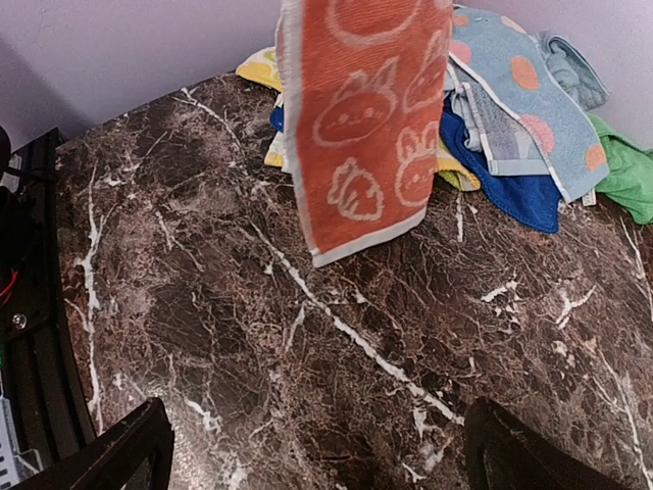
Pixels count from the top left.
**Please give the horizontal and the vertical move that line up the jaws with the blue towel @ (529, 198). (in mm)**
Right 201 millimeters, up 3 millimeters.

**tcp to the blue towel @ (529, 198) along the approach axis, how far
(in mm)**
220 millimeters.

